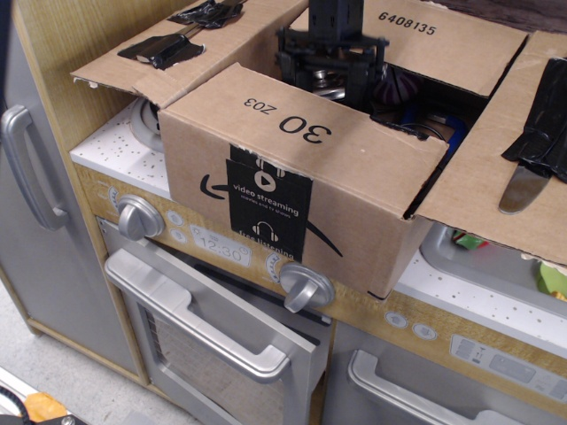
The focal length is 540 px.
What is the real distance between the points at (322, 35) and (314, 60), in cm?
2.6
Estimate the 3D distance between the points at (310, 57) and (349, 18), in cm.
4.6
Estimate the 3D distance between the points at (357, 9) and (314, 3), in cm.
4.0
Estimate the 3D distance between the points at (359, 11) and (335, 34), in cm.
3.8
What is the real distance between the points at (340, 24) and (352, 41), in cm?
1.6
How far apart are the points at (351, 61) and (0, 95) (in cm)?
32.2
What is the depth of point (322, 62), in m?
0.455
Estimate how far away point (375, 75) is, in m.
0.436
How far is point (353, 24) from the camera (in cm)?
44.6
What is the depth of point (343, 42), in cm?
43.2
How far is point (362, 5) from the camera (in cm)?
45.3
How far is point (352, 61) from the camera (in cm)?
44.5
